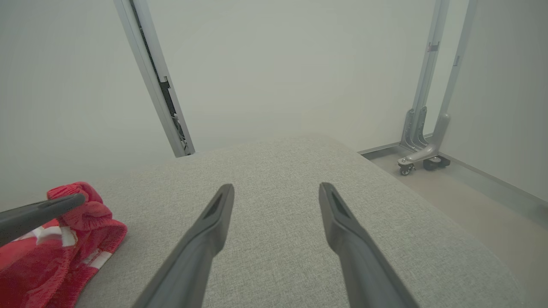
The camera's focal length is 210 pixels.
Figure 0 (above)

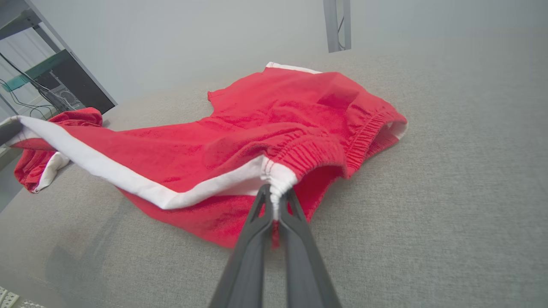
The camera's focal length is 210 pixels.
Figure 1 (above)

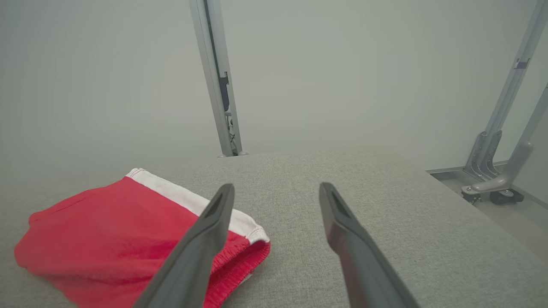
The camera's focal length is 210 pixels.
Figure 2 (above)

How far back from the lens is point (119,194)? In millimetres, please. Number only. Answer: 312
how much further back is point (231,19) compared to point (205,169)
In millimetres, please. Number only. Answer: 165
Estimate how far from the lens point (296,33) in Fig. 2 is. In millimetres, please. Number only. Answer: 579
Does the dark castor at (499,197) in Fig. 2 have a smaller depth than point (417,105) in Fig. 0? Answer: Yes.
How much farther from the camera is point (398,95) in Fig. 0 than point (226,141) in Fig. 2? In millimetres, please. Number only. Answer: 146
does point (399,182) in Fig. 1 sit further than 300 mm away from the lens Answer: No.
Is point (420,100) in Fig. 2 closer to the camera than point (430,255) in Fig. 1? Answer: No.
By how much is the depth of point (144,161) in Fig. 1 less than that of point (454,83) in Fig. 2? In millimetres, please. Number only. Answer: 498
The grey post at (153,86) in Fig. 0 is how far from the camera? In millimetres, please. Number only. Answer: 624
